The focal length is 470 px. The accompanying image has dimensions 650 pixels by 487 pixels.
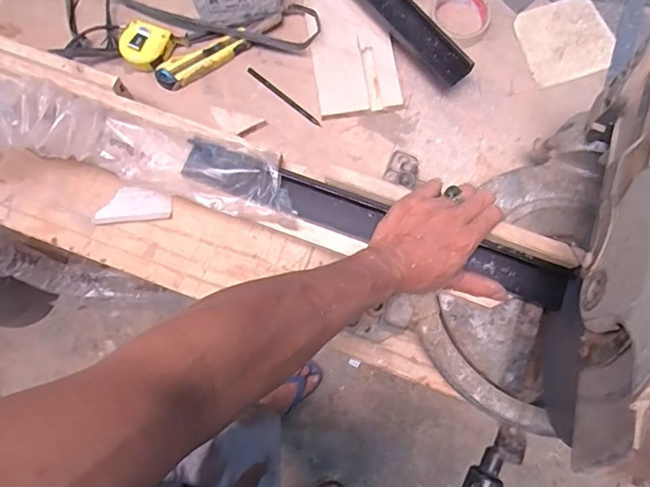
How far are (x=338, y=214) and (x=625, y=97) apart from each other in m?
0.303

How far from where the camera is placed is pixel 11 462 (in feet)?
0.602

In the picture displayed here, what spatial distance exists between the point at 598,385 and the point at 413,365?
0.262 meters

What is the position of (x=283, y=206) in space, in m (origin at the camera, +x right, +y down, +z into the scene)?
(-0.044, -0.039, 0.502)

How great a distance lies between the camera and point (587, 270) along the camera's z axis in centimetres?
36.7

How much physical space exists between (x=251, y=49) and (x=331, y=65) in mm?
120

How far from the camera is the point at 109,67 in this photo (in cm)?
67.9

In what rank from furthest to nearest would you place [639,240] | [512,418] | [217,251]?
[217,251]
[512,418]
[639,240]

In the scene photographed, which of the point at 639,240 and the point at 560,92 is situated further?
the point at 560,92

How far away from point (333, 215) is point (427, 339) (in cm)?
17.3

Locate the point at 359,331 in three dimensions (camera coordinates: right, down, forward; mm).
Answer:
(43, 108, 575)

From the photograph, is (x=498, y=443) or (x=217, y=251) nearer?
(x=498, y=443)

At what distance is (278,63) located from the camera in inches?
26.90

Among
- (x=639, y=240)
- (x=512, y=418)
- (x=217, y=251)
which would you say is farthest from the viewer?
(x=217, y=251)

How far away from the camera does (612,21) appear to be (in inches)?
26.86

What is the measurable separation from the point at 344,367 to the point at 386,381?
13.5cm

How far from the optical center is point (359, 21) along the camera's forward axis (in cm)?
67.4

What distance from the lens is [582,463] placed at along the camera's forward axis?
33.3cm

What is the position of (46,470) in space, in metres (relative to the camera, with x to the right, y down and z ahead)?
(-0.110, 0.090, 0.188)

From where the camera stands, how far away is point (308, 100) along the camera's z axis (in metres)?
0.666

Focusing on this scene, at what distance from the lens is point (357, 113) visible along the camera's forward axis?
655 mm

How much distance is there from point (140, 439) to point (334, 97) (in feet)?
1.767
